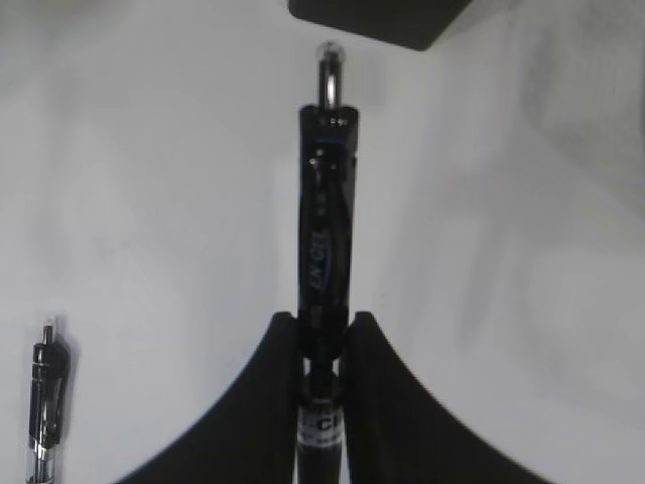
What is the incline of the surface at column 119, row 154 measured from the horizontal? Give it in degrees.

0°

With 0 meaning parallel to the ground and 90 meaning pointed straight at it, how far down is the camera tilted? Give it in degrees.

83°

